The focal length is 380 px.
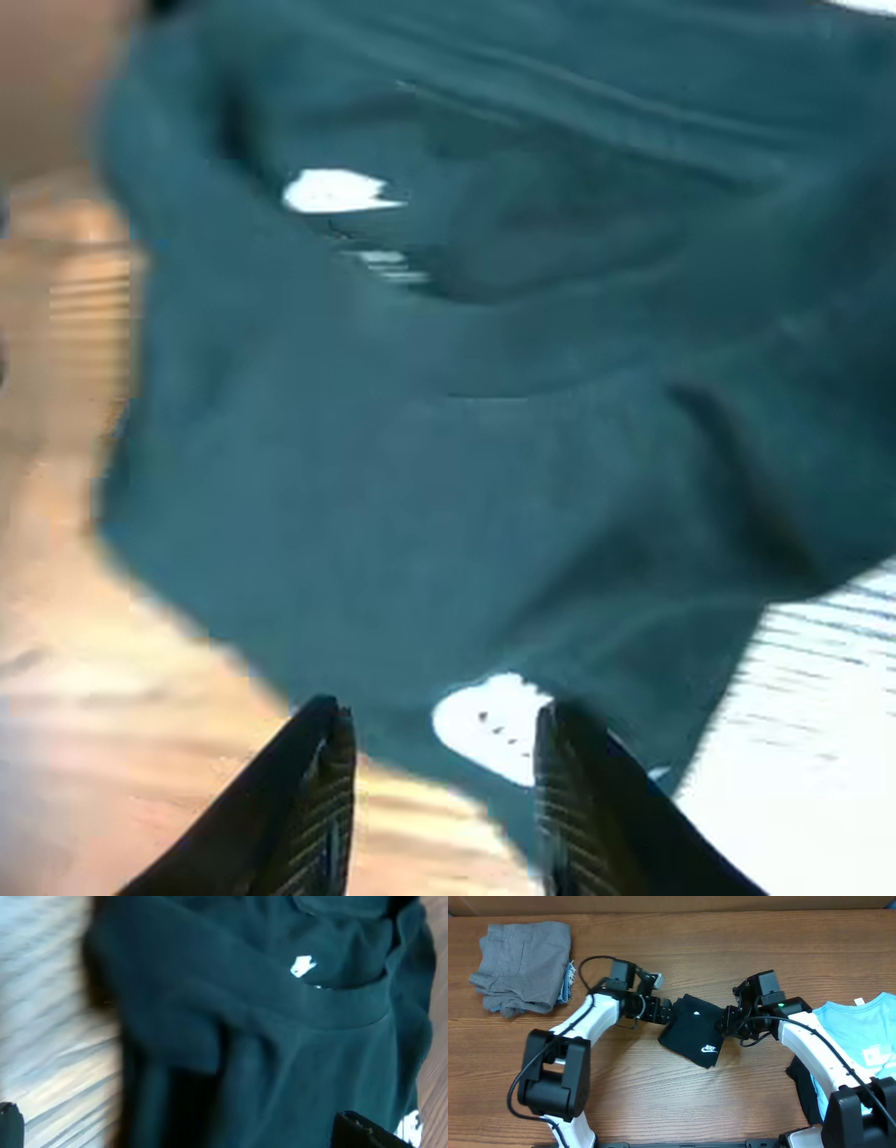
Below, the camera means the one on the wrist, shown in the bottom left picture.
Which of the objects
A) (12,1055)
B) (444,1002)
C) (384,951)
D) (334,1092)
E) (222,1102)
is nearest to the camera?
(12,1055)

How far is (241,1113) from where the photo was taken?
147 mm

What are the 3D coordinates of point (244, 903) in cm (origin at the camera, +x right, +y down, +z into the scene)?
(0.8, -4.8, 15.3)

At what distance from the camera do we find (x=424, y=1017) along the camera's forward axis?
0.241 metres

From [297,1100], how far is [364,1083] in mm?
47

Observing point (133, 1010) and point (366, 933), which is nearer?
point (133, 1010)

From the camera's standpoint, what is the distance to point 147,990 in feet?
0.430

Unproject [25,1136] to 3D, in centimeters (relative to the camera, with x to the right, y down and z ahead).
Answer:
(-6.5, 3.8, 12.1)

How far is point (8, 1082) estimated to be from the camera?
116mm

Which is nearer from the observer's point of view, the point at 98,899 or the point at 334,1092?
the point at 98,899

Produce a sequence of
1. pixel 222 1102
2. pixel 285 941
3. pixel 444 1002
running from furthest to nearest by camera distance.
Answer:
pixel 444 1002 → pixel 285 941 → pixel 222 1102

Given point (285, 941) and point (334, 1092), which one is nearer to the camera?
point (285, 941)

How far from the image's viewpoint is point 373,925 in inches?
8.26

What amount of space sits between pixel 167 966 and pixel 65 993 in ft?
0.119

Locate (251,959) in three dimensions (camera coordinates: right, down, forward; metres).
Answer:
(0.010, -0.024, 0.146)

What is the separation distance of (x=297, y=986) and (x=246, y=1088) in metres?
0.048

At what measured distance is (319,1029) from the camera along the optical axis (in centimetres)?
17.4

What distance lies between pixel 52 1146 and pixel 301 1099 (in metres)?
0.105

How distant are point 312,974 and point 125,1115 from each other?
0.103 metres

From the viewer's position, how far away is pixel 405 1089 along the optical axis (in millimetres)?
239

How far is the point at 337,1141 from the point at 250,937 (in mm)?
87

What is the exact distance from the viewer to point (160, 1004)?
0.133m

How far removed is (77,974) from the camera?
12.7 centimetres
